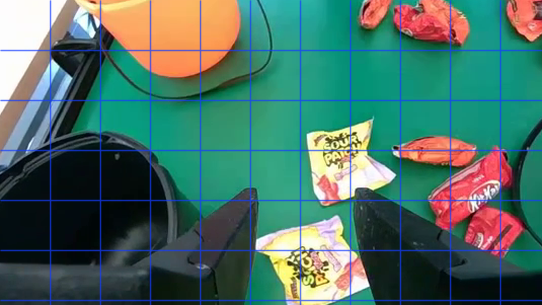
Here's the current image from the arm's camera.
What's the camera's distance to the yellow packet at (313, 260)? Somewhere near 10.7 inches.
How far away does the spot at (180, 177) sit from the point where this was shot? 14.2 inches, roughly.
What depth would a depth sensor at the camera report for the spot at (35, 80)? I'd say 19.5 inches.
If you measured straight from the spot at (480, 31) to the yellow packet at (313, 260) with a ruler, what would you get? My estimate is 12.6 inches.
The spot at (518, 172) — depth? About 11.1 inches.
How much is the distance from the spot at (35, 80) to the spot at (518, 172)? ~24.6 inches
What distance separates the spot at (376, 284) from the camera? 3.5 inches, roughly.
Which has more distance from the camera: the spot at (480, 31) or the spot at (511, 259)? The spot at (480, 31) is further away.
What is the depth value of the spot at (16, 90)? Depth: 18.5 inches.
